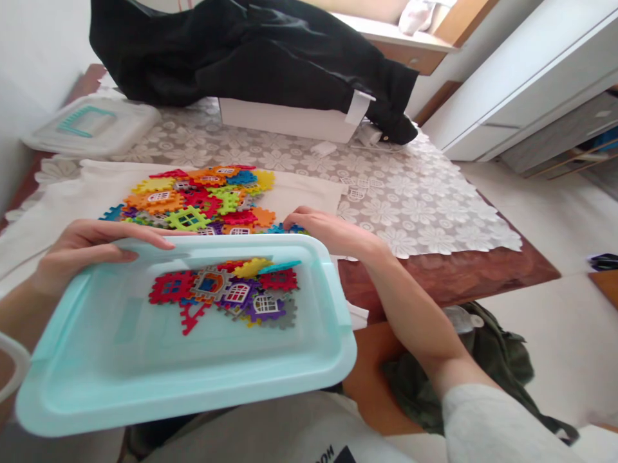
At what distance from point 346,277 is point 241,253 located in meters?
0.199

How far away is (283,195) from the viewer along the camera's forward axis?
41.7 centimetres

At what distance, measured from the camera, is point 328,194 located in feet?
1.462

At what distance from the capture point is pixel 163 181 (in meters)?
0.327

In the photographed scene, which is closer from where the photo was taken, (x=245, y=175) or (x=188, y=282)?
(x=188, y=282)

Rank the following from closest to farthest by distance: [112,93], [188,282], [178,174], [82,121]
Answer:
[188,282] → [178,174] → [82,121] → [112,93]

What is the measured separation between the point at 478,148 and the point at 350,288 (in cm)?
271.2

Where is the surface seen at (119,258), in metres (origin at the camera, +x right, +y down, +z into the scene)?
(-0.182, 0.035, 0.179)

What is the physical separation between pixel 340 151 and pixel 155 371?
63.1 cm

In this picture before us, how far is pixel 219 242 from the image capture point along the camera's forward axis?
0.777ft

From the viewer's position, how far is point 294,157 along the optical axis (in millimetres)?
499

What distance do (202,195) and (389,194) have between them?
416 millimetres

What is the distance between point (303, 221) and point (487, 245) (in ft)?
1.491

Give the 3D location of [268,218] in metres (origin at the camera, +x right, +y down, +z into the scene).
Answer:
(-0.078, -0.032, 0.375)

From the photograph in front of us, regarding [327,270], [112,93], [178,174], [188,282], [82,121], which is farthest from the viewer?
[112,93]

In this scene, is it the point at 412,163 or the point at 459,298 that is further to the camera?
the point at 412,163

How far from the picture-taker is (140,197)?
0.986 ft

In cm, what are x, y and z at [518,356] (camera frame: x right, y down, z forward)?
(56.8, 45.5, 62.9)

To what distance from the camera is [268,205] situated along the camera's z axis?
39.6 centimetres

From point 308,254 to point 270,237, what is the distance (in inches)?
2.23

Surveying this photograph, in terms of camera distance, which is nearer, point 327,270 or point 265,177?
point 327,270

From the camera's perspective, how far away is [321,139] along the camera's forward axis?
0.558 meters

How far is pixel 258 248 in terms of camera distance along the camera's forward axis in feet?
0.853
